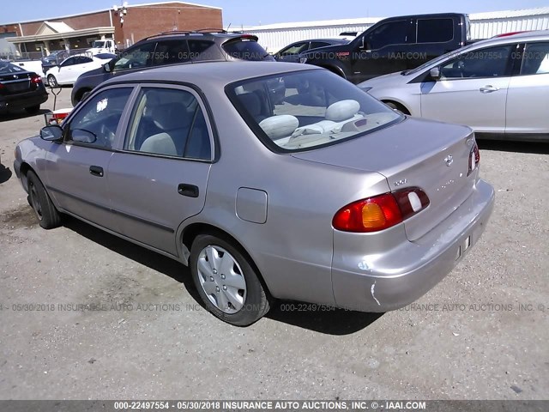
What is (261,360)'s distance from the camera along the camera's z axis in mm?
2951

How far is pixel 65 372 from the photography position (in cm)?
294

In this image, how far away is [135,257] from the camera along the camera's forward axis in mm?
4398

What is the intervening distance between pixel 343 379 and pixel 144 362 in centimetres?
121

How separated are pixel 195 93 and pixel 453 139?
170 centimetres

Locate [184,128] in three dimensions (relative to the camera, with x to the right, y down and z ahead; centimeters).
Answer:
(-62, -53, 331)

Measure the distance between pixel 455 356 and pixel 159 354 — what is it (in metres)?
1.79

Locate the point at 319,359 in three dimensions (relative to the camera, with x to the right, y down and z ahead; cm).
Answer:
(27, 92, 292)

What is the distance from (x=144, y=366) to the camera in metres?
2.95

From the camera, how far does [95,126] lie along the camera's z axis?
418 centimetres

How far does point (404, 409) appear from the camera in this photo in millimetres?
2516

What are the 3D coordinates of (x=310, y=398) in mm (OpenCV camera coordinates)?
(196, 1036, 2621)

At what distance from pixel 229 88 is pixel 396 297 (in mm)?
1667

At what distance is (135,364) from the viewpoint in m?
2.98

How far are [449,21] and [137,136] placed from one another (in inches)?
322

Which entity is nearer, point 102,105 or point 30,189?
point 102,105

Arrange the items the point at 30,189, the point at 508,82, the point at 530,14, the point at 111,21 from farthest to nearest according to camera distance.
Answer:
the point at 111,21, the point at 530,14, the point at 508,82, the point at 30,189

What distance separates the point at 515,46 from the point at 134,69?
22.6 ft

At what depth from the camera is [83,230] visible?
16.8 feet

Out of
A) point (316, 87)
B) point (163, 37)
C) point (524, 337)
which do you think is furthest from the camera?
point (163, 37)

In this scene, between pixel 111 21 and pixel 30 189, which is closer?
pixel 30 189

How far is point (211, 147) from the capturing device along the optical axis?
306cm
